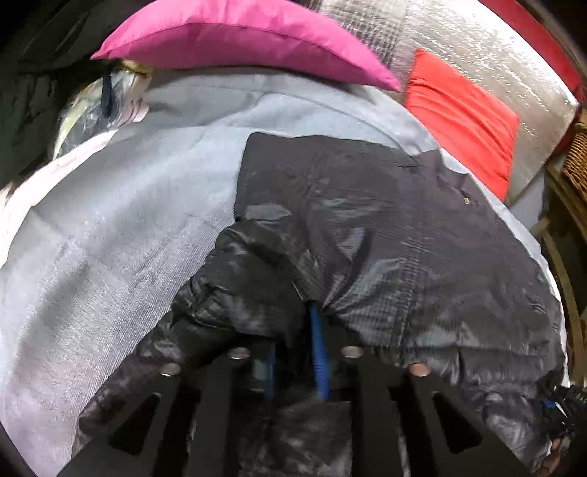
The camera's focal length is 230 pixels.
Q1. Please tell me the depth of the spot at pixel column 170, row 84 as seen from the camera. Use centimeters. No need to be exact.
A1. The depth is 21 centimeters.

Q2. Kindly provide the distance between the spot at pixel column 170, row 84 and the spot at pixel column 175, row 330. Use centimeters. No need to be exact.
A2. Approximately 32 centimeters.

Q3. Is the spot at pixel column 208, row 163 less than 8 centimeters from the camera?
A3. no

